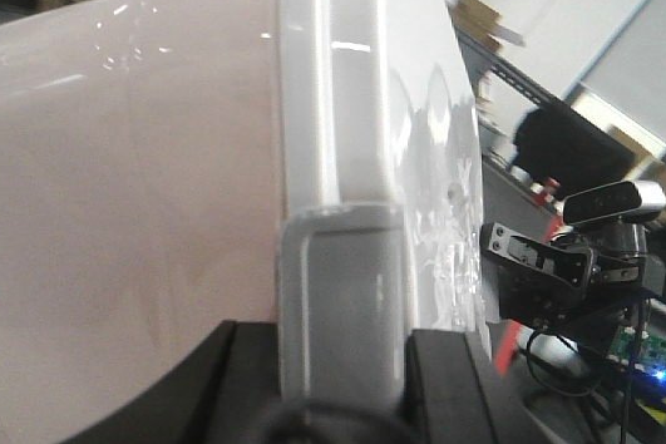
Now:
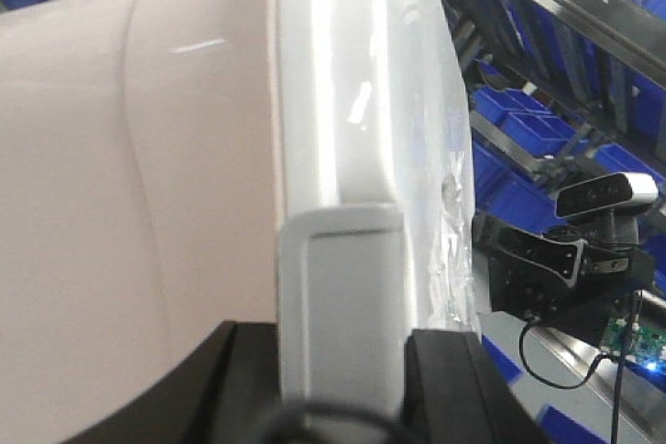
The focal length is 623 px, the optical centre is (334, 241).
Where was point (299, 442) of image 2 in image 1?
[299, 439]
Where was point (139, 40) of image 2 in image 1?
[146, 45]
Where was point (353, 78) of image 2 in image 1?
[354, 79]
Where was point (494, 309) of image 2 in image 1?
[503, 317]
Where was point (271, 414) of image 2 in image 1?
[271, 412]
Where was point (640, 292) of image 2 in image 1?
[648, 301]
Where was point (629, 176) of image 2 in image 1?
[637, 184]
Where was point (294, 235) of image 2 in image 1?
[294, 233]
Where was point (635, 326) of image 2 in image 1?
[644, 335]
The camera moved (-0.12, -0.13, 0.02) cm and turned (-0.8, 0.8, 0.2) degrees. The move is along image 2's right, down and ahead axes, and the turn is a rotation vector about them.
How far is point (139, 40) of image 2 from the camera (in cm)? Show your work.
Match in image 1: (146, 45)
Lens distortion: small
With the camera's turn undone = (146, 45) rotated by (0.8, -0.8, -0.2) degrees = (135, 35)
Parallax in y = 35 - 40 = -5 px, too small to triangulate
Depth ≈ 16.7 cm
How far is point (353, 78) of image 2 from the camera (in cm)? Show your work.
Match in image 1: (354, 79)
Lens distortion: small
With the camera's turn undone = (354, 79) rotated by (0.8, -0.8, -0.2) degrees = (345, 70)
Parallax in x = 345 - 353 = -8 px, too small to triangulate
Depth ≈ 10.1 cm
